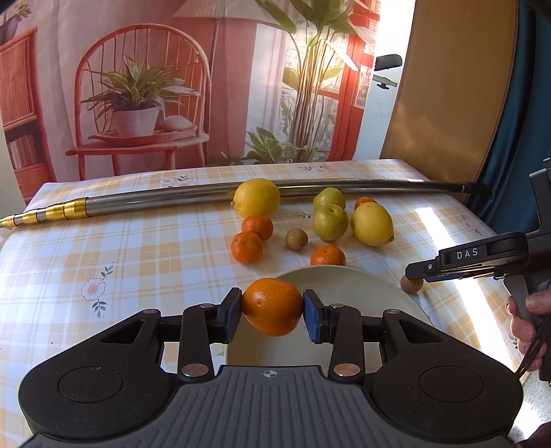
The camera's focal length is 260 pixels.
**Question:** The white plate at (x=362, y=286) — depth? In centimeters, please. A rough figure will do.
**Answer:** 26cm

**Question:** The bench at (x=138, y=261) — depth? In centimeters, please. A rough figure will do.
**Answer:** 27cm

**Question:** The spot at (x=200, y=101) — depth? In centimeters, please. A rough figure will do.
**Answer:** 64cm

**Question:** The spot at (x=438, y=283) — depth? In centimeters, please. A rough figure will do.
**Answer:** 29cm

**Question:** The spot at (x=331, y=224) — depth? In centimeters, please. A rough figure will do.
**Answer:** 31cm

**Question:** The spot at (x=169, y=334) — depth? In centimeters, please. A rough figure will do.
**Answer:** 9cm

